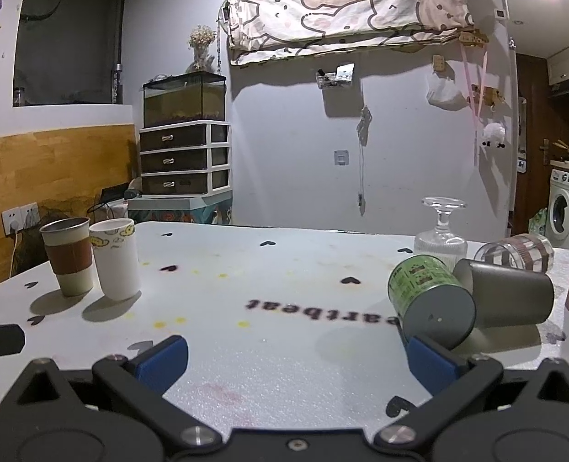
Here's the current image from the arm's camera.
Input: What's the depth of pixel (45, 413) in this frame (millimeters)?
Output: 50 millimeters
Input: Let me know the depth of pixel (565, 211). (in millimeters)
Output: 2022 millimeters
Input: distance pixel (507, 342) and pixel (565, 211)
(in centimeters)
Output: 268.2 centimeters
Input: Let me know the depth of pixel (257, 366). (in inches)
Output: 10.8 inches
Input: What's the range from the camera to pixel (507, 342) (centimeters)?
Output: 27.2 centimeters
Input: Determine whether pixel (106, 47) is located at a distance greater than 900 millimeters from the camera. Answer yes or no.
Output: Yes
